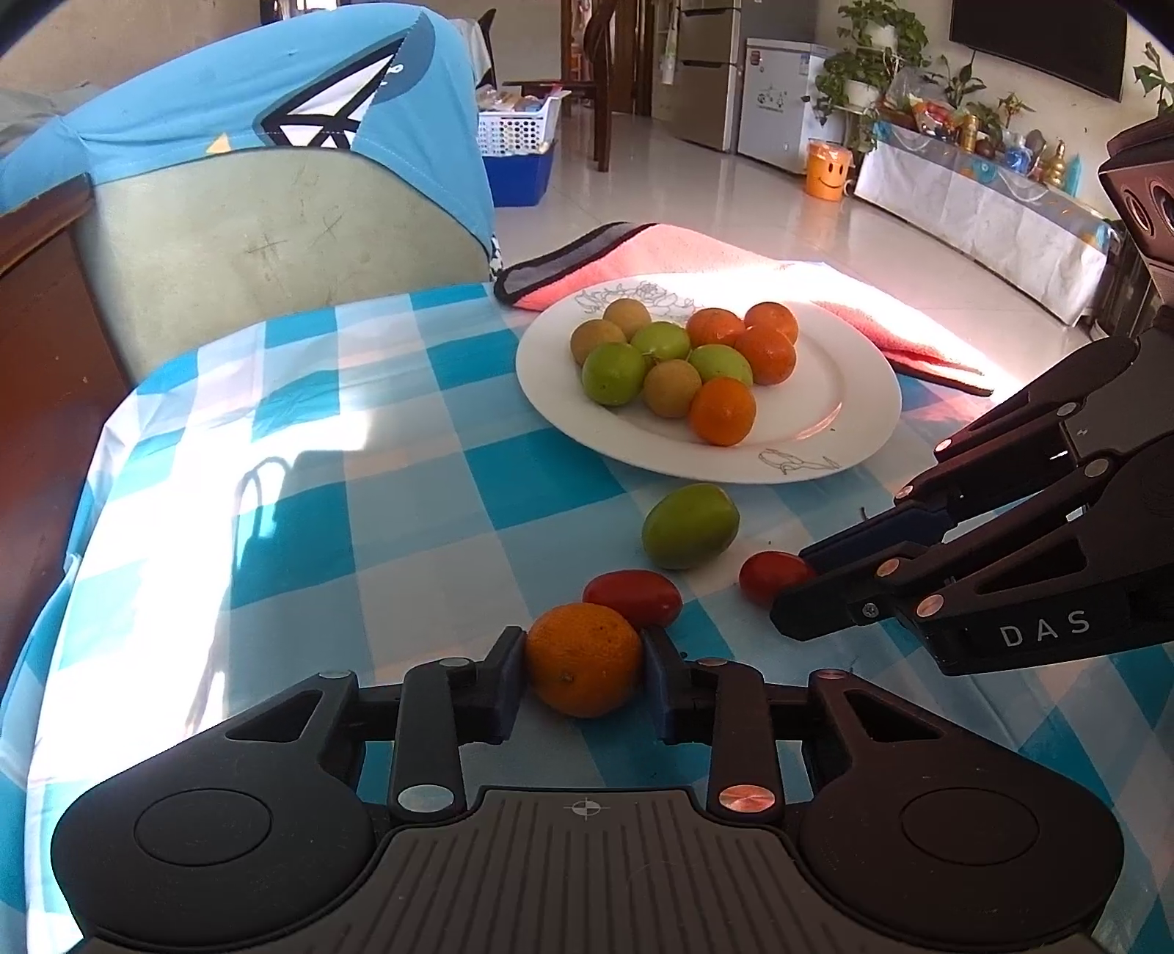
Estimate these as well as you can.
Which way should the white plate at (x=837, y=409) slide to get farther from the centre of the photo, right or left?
right
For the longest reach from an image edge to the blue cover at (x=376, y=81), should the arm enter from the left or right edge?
right
